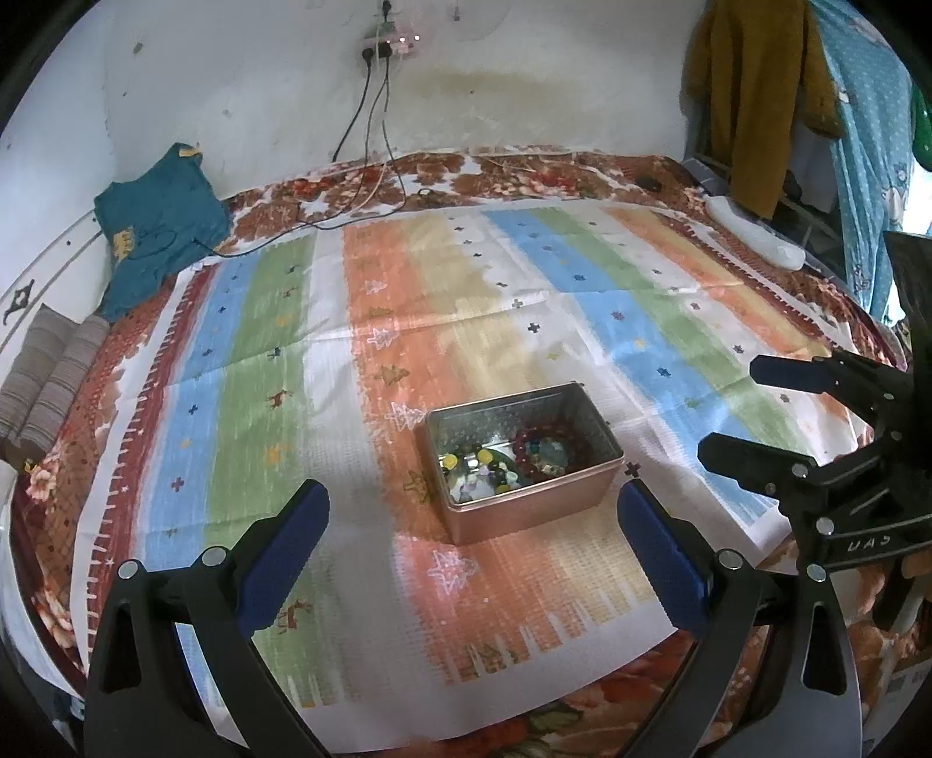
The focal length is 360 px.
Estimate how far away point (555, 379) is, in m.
0.405
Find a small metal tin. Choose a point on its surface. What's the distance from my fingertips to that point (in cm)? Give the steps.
Where the fingertips would meet: pixel (471, 478), depth ~ 13.1 cm
Small metal tin: pixel (493, 422), depth ~ 31.8 cm
Ahead = object depth - fingertip depth = 31.8 - 13.1 = 18.7 cm
Right of the fingertips ~ 1.9 cm
Down from the fingertips ~ -0.1 cm
Distance = sqrt(ahead**2 + right**2 + down**2) = sqrt(18.7**2 + 1.9**2 + (-0.1)**2) = 18.8 cm
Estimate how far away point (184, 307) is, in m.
0.509
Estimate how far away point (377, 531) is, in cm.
26.9
